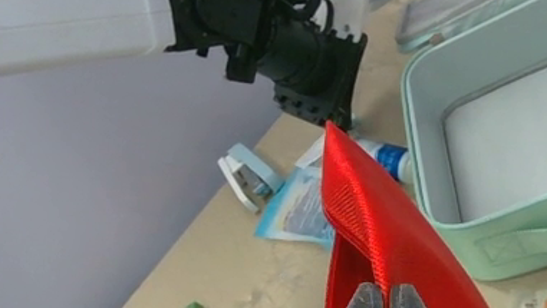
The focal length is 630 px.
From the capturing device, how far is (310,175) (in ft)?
2.26

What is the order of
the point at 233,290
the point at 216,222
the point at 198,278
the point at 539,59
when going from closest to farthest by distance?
1. the point at 539,59
2. the point at 233,290
3. the point at 198,278
4. the point at 216,222

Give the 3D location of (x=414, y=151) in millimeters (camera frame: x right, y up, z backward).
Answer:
(116, 3, -510)

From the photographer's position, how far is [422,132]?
21.41 inches

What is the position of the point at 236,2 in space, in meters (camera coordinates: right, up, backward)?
(-0.025, 0.114, -0.503)

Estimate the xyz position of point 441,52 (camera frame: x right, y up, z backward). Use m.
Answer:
(0.156, 0.095, -0.577)

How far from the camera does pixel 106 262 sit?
78.5 centimetres

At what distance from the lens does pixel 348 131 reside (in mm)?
658

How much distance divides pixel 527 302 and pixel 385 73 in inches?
14.38

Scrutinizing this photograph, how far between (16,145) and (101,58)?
29.5 centimetres

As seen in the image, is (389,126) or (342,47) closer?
(342,47)

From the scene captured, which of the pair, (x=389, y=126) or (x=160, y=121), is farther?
(x=160, y=121)

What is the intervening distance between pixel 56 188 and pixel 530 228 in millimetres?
523

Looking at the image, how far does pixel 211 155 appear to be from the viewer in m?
0.82

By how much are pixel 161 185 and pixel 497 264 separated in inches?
18.15

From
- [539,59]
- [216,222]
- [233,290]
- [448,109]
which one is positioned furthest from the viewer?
[216,222]

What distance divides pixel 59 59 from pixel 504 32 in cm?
36.8

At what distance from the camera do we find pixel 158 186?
2.607ft

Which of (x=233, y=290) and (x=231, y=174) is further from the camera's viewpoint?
(x=231, y=174)

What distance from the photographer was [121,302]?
805mm

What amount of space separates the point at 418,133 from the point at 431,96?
0.08 metres

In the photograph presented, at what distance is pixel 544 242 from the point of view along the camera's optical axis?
0.42 m

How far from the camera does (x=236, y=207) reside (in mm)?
755
